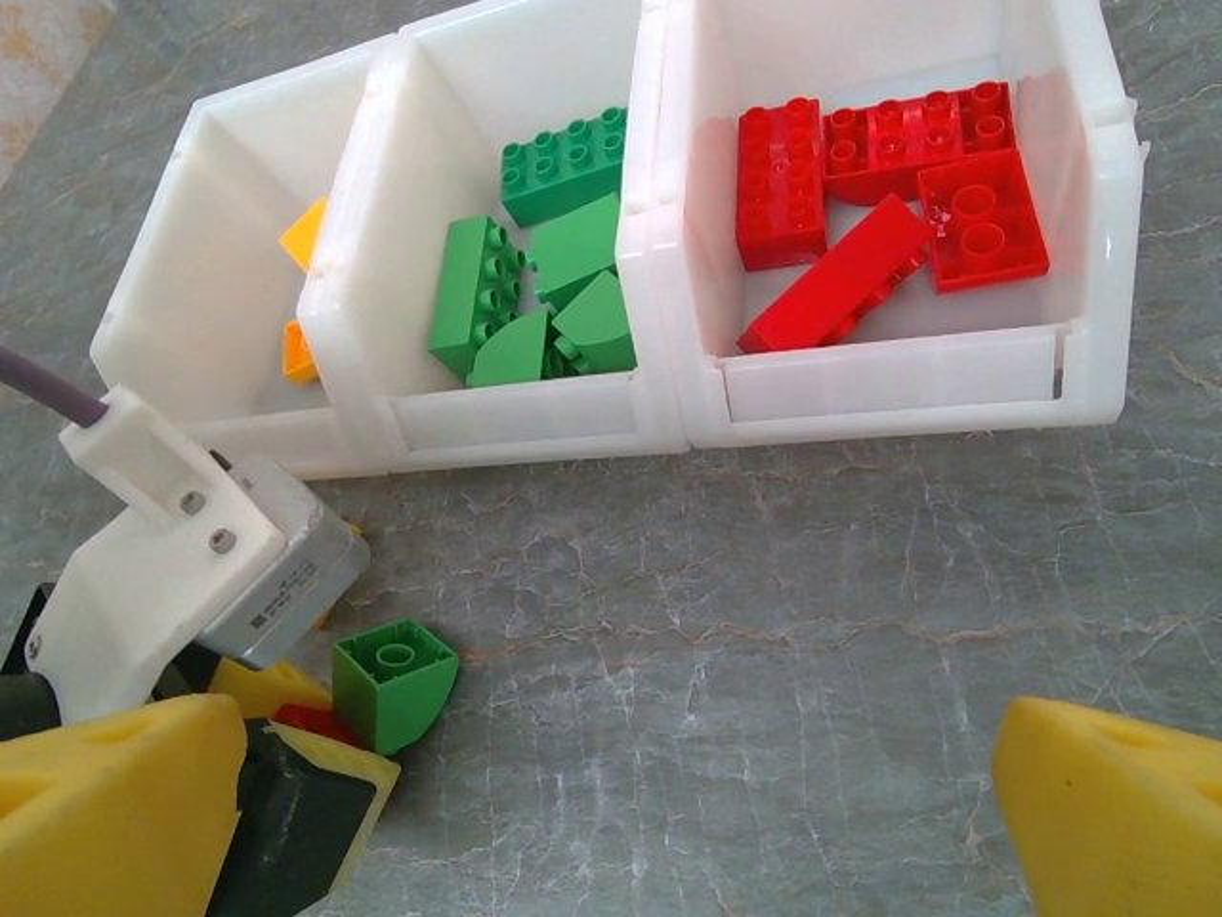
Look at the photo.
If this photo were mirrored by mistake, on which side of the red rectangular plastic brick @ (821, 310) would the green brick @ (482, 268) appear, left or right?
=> Right
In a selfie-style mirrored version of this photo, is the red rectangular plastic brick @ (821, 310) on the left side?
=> Yes
